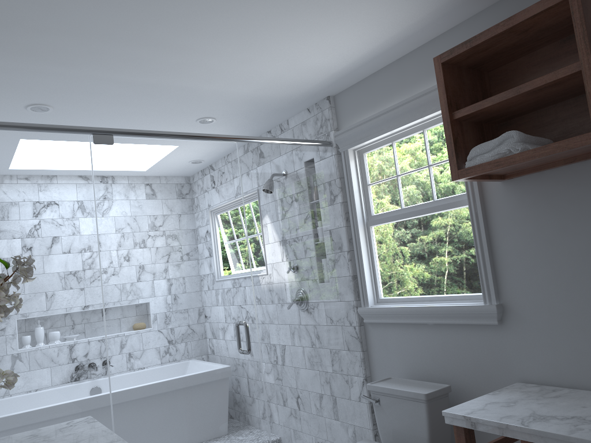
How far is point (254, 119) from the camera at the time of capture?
376 centimetres

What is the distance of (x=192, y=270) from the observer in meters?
7.12

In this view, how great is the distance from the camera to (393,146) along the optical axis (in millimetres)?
3117

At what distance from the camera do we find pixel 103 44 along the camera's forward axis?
2.37 m

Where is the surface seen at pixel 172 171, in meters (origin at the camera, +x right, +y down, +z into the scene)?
(-1.86, -0.75, 7.73)

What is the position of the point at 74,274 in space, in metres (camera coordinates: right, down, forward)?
(-2.78, 0.66, 6.42)

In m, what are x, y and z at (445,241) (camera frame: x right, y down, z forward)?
(4.24, 0.58, 14.51)

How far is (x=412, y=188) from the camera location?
1542 centimetres

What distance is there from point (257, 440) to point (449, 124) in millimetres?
4410

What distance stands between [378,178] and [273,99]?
1294 centimetres

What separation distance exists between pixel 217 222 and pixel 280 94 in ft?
14.1

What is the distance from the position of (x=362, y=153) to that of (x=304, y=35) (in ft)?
3.37

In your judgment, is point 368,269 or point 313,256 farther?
point 313,256

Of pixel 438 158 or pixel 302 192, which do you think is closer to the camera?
pixel 302 192

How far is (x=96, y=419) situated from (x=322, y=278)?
290cm

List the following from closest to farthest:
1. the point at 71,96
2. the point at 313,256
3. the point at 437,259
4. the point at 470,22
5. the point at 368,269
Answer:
the point at 470,22 < the point at 71,96 < the point at 368,269 < the point at 313,256 < the point at 437,259

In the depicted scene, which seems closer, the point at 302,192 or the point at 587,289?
the point at 587,289

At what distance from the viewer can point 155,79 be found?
2838 mm

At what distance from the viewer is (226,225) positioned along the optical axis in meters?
7.33

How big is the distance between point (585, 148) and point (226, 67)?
1791 mm

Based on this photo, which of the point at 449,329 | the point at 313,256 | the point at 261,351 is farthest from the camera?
the point at 313,256

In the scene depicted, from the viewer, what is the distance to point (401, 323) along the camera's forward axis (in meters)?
3.02

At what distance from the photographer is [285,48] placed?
2.65 m
